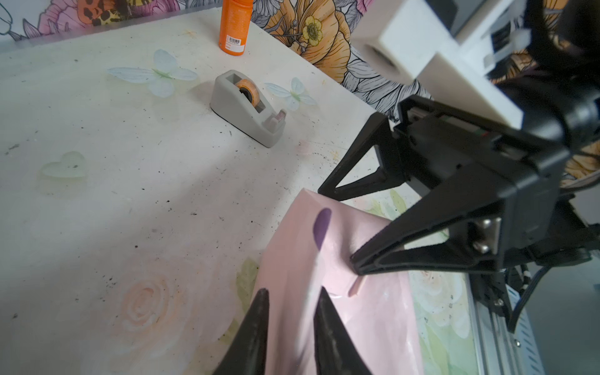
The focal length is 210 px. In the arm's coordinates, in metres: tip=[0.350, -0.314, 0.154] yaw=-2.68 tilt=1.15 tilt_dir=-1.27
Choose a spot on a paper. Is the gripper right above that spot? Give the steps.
Paper: pixel (373, 324)
Spot straight below the gripper: (290, 302)
Gap right in the image: about 0.054 m
Gap up in the image: about -0.006 m
Image right, in the arm's axes = (cos(yaw), sin(yaw)) = (cos(-2.68), sin(-2.68)) = (-0.895, -0.445)
Image up, in the arm's axes = (-sin(yaw), cos(yaw)) = (0.445, -0.895)
Move = gap right * image right + gap up * image up = 0.054 * (-0.895, -0.445) + (-0.006) * (0.445, -0.895) = (-0.051, -0.019) m
Goal = tip + move = (0.350, -0.314) + (-0.051, -0.019) = (0.299, -0.333) m
Distance to move = sqrt((-0.051)^2 + (-0.019)^2) = 0.054 m
Lined up (within 0.02 m)? 0.054 >= 0.02, so no
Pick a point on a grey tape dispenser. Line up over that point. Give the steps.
Grey tape dispenser: pixel (247, 107)
Spot straight below the gripper: (290, 302)
Gap right in the image: about -0.031 m
Gap up in the image: about 0.254 m
Image right, in the arm's axes = (cos(yaw), sin(yaw)) = (cos(-2.68), sin(-2.68)) = (-0.895, -0.445)
Image up, in the arm's axes = (-sin(yaw), cos(yaw)) = (0.445, -0.895)
Move = gap right * image right + gap up * image up = -0.031 * (-0.895, -0.445) + 0.254 * (0.445, -0.895) = (0.141, -0.214) m
Goal = tip + move = (0.350, -0.314) + (0.141, -0.214) = (0.491, -0.528) m
Distance to move = sqrt(0.141^2 + (-0.214)^2) = 0.256 m
Lined up before moving (within 0.02 m)? 0.256 >= 0.02, so no
